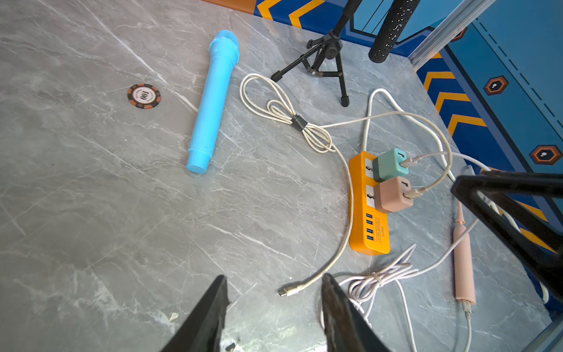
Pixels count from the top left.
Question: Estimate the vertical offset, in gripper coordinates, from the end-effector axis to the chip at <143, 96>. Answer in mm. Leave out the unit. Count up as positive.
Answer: 53

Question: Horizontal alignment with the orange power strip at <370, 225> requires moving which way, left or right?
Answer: right

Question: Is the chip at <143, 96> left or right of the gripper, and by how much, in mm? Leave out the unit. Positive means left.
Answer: 184

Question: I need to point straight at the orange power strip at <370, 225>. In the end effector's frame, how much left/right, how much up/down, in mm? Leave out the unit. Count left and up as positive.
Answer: [-144, -114]

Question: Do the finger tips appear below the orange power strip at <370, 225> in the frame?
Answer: yes

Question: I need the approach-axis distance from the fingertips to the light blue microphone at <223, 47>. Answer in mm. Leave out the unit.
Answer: 297

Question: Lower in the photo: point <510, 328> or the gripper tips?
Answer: point <510, 328>

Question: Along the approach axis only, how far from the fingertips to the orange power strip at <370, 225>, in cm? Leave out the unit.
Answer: 17.0

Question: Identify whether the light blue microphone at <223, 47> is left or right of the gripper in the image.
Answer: left

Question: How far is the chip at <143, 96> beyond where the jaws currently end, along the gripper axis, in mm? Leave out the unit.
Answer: 230

